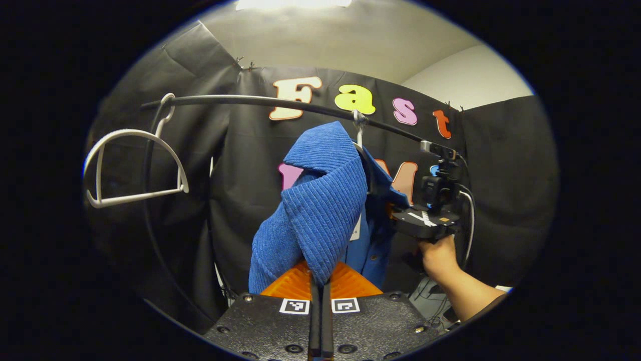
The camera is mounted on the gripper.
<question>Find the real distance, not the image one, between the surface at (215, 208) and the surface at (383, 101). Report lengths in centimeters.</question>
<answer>about 106.4 cm</answer>
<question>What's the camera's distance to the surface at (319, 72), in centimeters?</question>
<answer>about 74.3 cm</answer>
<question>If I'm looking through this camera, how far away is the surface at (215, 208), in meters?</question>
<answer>about 0.591 m</answer>
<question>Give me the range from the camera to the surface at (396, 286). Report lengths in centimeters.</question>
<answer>about 69.9 cm</answer>
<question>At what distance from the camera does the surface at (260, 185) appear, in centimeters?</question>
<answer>about 65.6 cm</answer>
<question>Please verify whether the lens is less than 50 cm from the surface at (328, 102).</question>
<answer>no</answer>
